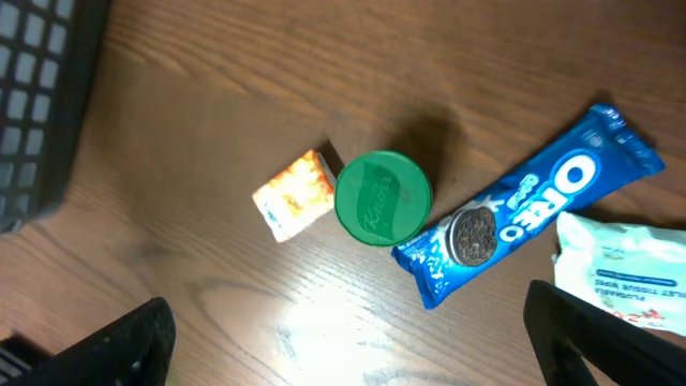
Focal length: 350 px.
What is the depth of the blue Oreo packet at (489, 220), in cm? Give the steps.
Physical size ≈ 19.5 cm
Endpoints: (408, 270), (634, 133)
Size in pixels = √((634 − 408)² + (270 − 133)²) = 264 px
Distance = focal length × physical size / size in pixels = 350 × 19.5 / 264 = 25.9 cm
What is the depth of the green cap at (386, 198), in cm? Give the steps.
Physical size ≈ 6.5 cm
Endpoints: (334, 198), (431, 198)
Size in pixels = 431 − 334 = 97 px
Distance = focal length × physical size / size in pixels = 350 × 6.5 / 97 = 23.5 cm
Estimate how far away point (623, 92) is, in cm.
26.7
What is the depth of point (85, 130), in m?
0.408
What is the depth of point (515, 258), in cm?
29.1
